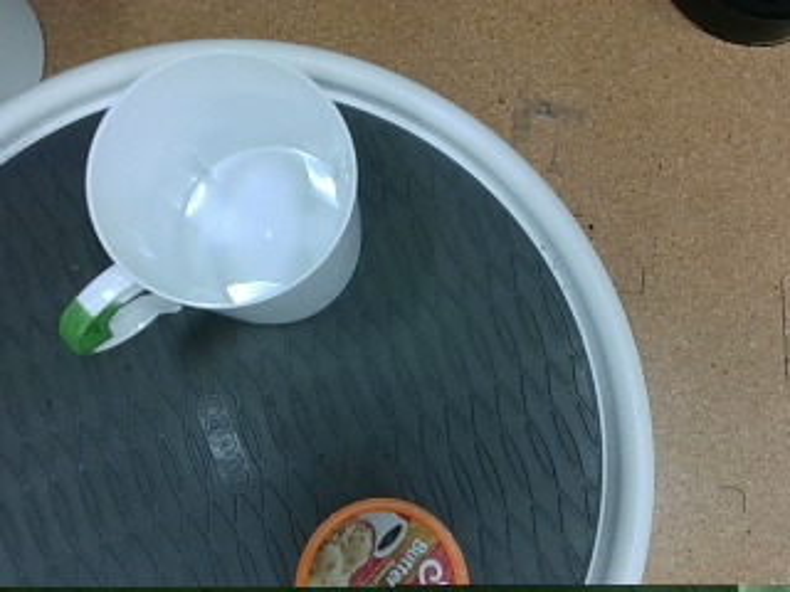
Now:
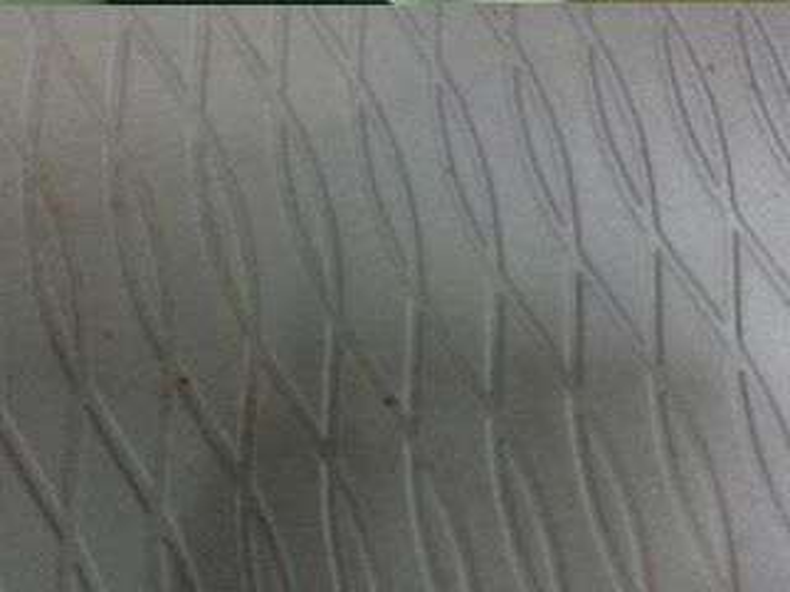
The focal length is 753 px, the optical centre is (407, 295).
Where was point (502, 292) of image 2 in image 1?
[420, 415]
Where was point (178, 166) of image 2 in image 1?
[310, 385]
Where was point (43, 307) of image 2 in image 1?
[274, 437]
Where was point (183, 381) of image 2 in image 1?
[320, 456]
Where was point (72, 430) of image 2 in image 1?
[288, 475]
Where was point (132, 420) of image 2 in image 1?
[306, 470]
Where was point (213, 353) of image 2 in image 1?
[329, 446]
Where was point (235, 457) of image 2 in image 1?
[340, 479]
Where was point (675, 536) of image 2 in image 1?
[483, 489]
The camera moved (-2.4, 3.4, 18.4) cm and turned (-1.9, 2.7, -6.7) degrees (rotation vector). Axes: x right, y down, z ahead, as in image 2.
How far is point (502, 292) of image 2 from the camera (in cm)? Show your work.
Same point in image 1: (420, 415)
Lens distortion: small
With the camera's turn undone = (420, 415) rotated by (1.9, -2.7, 6.7) degrees = (372, 388)
Shift in x = 372 - 502 = -130 px
Pixels from centre = 372 - 407 = -35 px
Depth = (focal length · move right - pixels from centre · move ahead) / shift = (753 · (-2.4) - (-35) · 18.4) / (-130) = (-1807.2 - (-644)) / (-130) = -1163.2 / (-130) = 8.9 cm
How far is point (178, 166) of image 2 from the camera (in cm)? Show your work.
Same point in image 1: (310, 385)
Lens distortion: small
With the camera's turn undone = (310, 385) rotated by (1.9, -2.7, 6.7) degrees = (266, 346)
Shift in y = 346 - 166 = 180 px
Pixels from centre = 346 - 295 = 51 px
Depth = (focal length · move down - pixels from centre · move ahead) / shift = (753 · 3.4 - 51 · 18.4) / 180 = (2560.2 - 938.4) / 180 = 1621.8 / 180 = 9.0 cm
